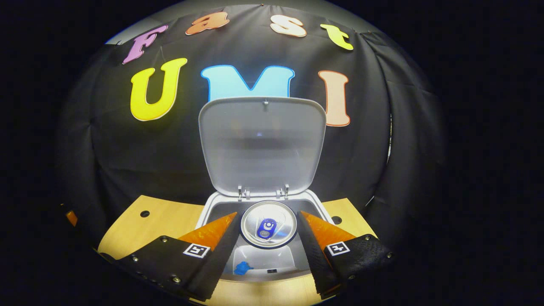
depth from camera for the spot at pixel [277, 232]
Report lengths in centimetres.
around 10.7 cm
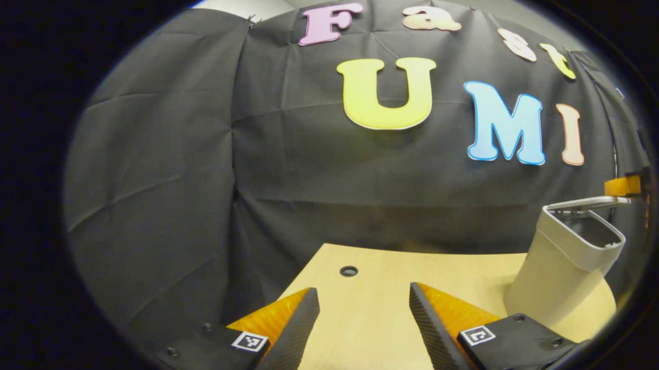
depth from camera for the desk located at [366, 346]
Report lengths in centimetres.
around 34.7 cm
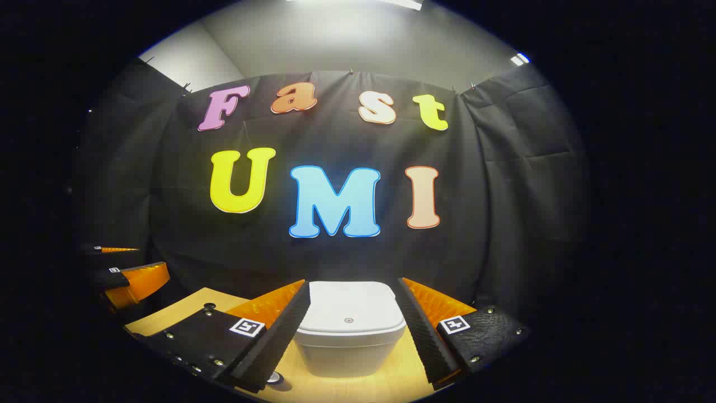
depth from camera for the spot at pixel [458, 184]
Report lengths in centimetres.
around 69.0 cm
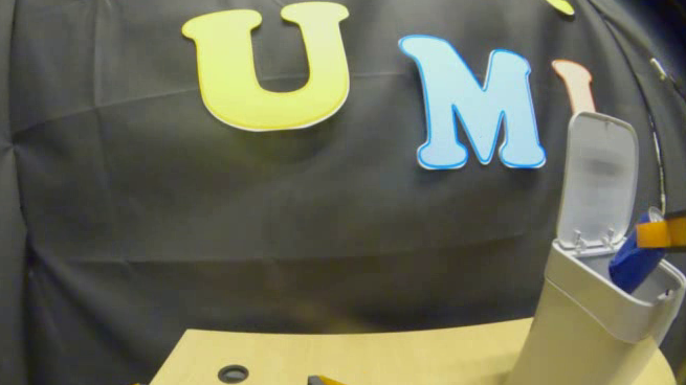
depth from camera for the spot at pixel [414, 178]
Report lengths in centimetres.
around 86.2 cm
